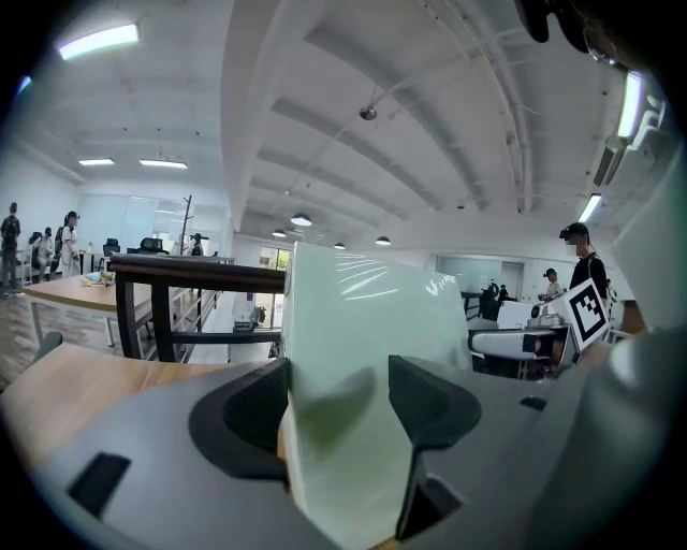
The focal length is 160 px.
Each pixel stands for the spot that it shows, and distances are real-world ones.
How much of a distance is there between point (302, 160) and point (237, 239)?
439.7cm

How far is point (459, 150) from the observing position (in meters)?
2.316

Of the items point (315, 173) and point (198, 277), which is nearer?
point (198, 277)

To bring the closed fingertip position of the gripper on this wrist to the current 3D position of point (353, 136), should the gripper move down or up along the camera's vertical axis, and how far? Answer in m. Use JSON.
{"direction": "up", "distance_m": 2.948}

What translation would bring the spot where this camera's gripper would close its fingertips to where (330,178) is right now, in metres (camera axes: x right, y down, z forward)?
(-0.383, -2.905, 4.139)

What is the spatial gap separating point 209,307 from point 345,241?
695.0cm

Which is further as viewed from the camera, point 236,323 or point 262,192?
point 236,323

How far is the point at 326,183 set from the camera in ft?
14.044

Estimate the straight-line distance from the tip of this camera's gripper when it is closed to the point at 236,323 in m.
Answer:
8.472

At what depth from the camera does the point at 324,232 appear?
24.011 feet

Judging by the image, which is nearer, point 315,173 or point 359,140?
point 359,140

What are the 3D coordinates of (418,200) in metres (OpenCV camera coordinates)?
(2.489, -2.585, 4.838)

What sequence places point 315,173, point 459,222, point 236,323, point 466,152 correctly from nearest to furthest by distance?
point 466,152 → point 315,173 → point 459,222 → point 236,323

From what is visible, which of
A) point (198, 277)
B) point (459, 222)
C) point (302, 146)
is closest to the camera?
point (198, 277)

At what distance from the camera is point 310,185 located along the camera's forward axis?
460.2 cm

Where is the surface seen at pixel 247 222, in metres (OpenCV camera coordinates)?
(-3.997, -2.306, 6.052)

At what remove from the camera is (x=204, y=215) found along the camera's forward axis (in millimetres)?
4072

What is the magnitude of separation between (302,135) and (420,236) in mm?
5038

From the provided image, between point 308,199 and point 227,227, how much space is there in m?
2.814

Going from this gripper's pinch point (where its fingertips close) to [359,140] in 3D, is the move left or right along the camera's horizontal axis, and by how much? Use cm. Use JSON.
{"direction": "right", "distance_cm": 31.5}

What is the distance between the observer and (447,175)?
10.689 feet

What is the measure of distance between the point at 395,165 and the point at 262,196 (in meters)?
4.452

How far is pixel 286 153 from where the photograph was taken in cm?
328.9

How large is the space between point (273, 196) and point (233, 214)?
177.5 cm

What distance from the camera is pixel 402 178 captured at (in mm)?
3750

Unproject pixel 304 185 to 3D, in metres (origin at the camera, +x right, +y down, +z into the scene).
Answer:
(-1.198, -2.866, 4.564)

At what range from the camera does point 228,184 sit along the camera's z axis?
2.145 meters
